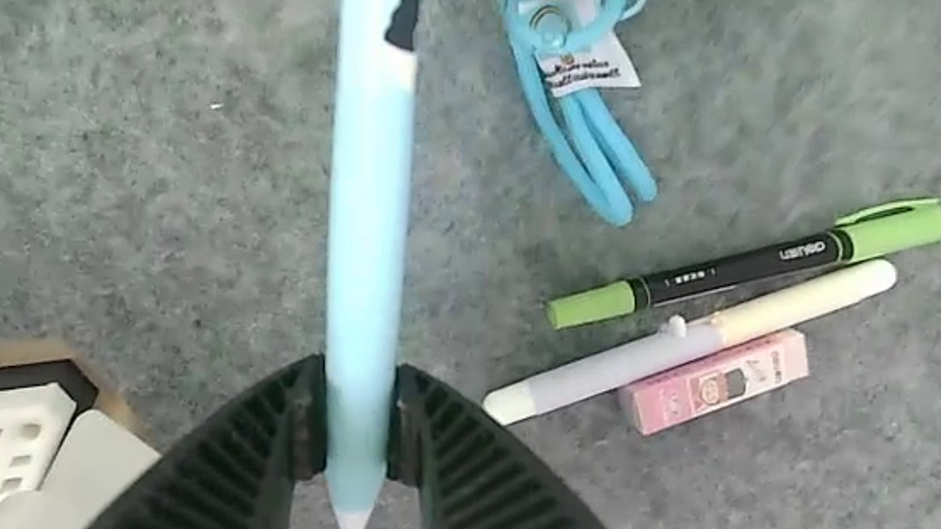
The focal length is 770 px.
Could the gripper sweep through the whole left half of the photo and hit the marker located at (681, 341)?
No

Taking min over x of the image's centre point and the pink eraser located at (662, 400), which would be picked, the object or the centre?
The centre

